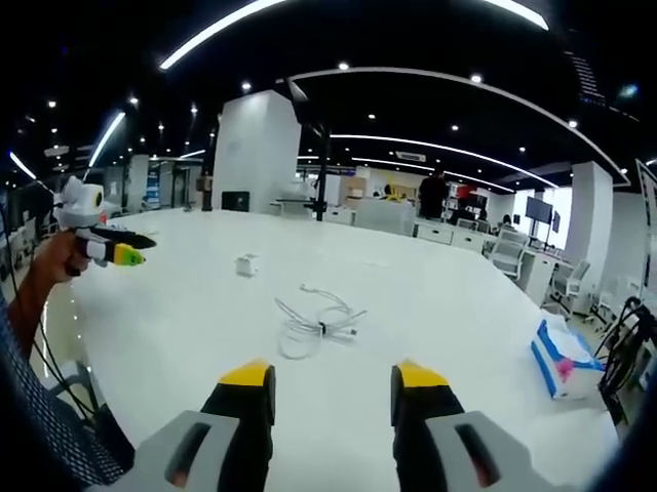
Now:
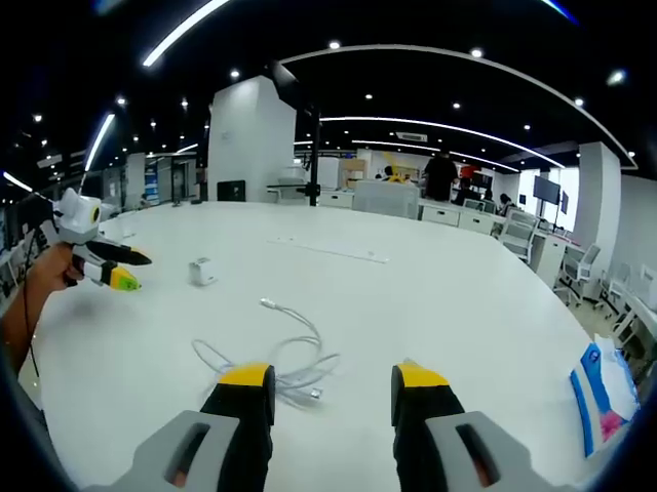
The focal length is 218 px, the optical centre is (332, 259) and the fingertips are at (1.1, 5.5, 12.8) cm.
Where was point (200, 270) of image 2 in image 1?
[247, 263]
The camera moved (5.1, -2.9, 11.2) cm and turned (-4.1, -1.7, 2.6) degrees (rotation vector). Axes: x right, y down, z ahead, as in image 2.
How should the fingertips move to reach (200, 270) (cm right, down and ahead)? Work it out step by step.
In image 1: (247, 263)
Lens distortion: too large to triangulate
Depth ≈ 28.0 cm
Right of the camera ≈ -19.5 cm
Down from the camera ≈ 1.6 cm
Offset = (right, down, depth) - fingertips = (-19.5, 1.6, 28.0) - (1.1, 5.5, 12.8) = (-20.6, -3.9, 15.2) cm
Would the fingertips close on that exact spot? no
